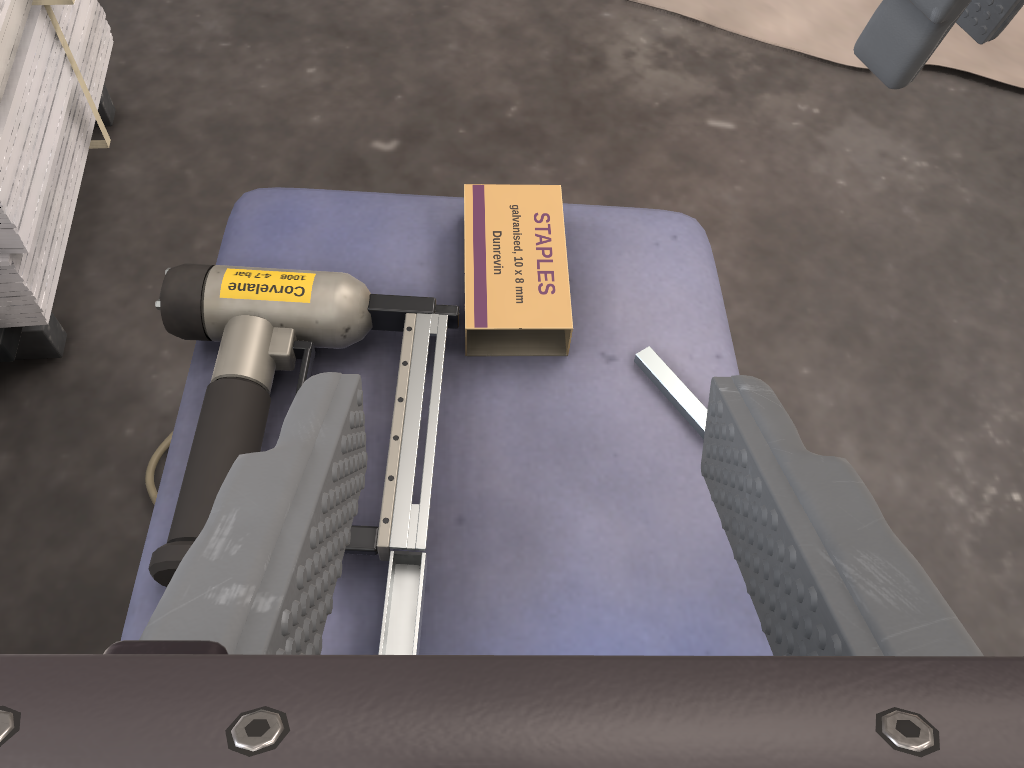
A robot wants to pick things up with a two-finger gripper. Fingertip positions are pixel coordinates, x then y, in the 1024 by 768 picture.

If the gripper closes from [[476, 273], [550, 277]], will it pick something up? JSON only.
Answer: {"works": false, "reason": "too_narrow"}

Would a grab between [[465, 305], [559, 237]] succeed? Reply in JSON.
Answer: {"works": false, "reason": "too_narrow"}

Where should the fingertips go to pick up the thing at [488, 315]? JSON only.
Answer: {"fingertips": [[447, 276], [578, 276]]}

